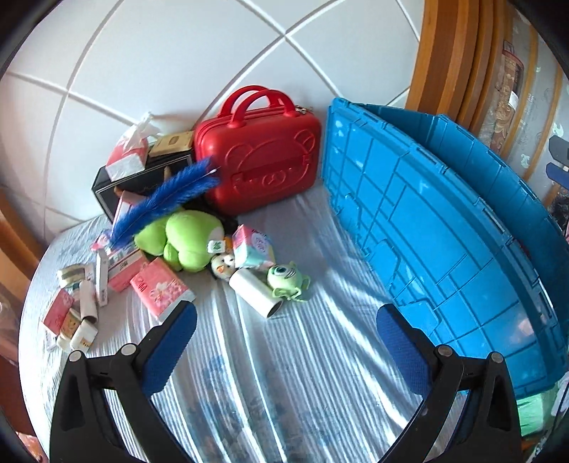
**Work out how far the tissue pack at <128, 157> is from the camera's viewpoint. (in cm)**
Around 33.9 cm.

**How far into the scene is the small green one-eyed toy at <285, 278>, counting from the camera in cm?**
Around 39.0 cm.

**How far does the camera sit from the white roll at <256, 292> in cm?**
Around 38.3 cm.

**which one is more distant the red mini suitcase at <260, 157> or the pink pack at <160, 289>**
The red mini suitcase.

**Estimate the camera's range to the blue feather at <167, 199>. (in cm)**
Around 39.0 cm.

**Give the 3D distance separating the small green one-eyed toy at <285, 278> and the red mini suitcase at <260, 157>. (in cm)**
Around 25.7 cm.

**How far from the camera would you say the green plush at <185, 239> is in cm?**
Around 39.7 cm.

